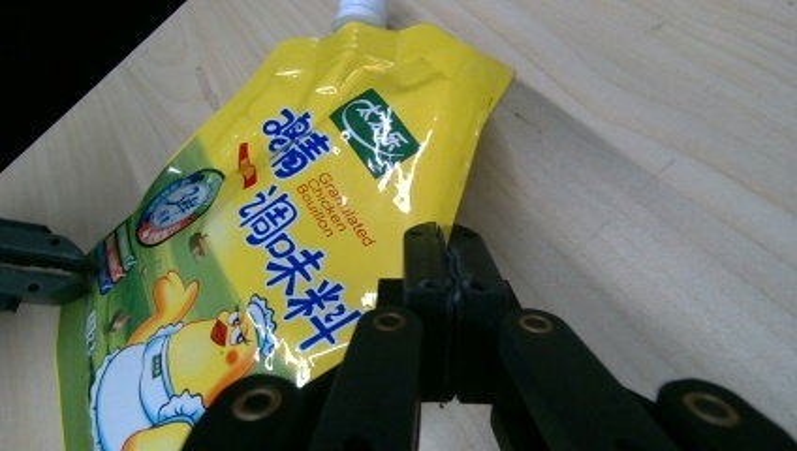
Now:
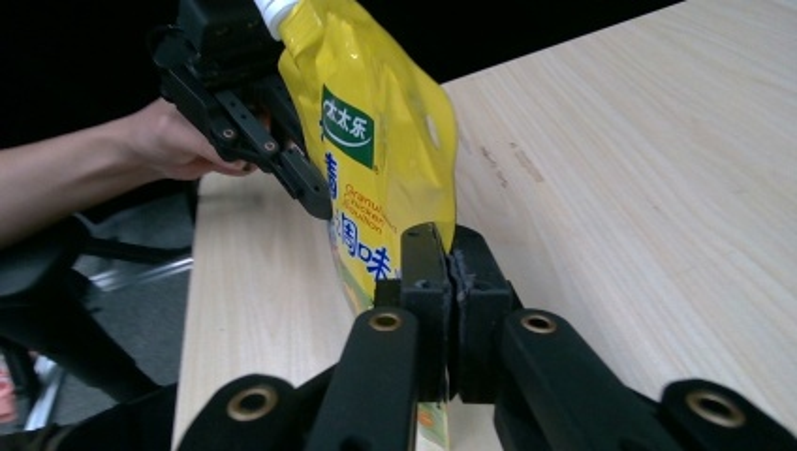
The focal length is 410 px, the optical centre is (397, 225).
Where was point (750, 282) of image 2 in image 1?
[721, 222]
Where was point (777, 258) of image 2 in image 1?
[759, 148]
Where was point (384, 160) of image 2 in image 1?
moved
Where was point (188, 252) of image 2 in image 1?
hidden
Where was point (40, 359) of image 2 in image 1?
out of view
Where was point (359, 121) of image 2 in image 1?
moved
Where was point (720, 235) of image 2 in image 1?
[643, 134]
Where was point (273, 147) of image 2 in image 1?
moved
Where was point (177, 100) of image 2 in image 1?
moved
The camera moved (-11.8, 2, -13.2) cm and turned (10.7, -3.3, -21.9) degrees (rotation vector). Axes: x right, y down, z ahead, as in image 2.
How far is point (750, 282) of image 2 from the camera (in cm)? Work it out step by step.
In image 1: (721, 222)
Lens distortion: small
With the camera's turn undone = (721, 222) rotated by (-10.7, 3.3, 21.9) degrees = (737, 438)
Shift in y = 438 − 282 = 156 px
Pixels from centre = 438 − 225 = 213 px
Depth = (focal length × move down − pixels from centre × move ahead) / shift = (410 × 2 − 213 × (-13.2)) / 156 = (820 − (-2811.6)) / 156 = 3631.6 / 156 = 23.3 cm
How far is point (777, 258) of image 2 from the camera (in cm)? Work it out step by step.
In image 1: (759, 148)
Lens distortion: small
With the camera's turn undone = (759, 148) rotated by (-10.7, 3.3, 21.9) degrees = (797, 376)
Shift in y = 376 − 258 = 118 px
Pixels from centre = 376 − 225 = 151 px
Depth = (focal length × move down − pixels from centre × move ahead) / shift = (410 × 2 − 151 × (-13.2)) / 118 = (820 − (-1993.2)) / 118 = 2813.2 / 118 = 23.8 cm
